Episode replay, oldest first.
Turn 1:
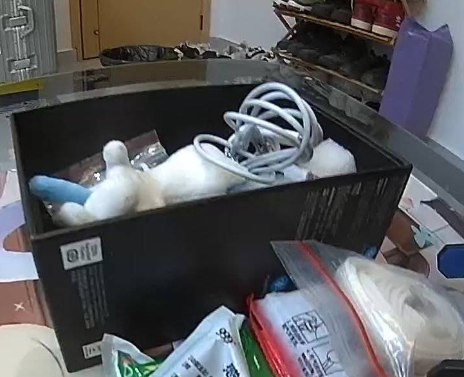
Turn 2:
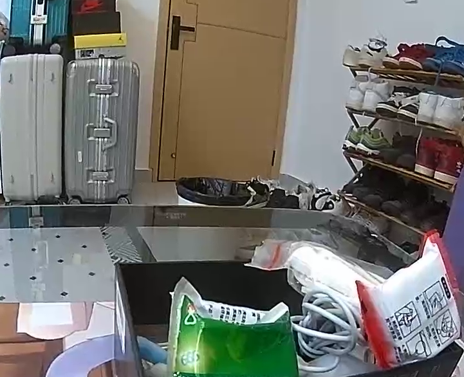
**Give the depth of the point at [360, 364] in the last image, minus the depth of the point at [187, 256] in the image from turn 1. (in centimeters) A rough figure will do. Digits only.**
5

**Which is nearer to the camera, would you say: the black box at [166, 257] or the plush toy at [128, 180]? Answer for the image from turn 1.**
black box

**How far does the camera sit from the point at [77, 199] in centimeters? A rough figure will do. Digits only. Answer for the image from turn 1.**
15

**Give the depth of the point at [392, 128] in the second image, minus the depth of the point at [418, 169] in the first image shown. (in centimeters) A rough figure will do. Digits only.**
144

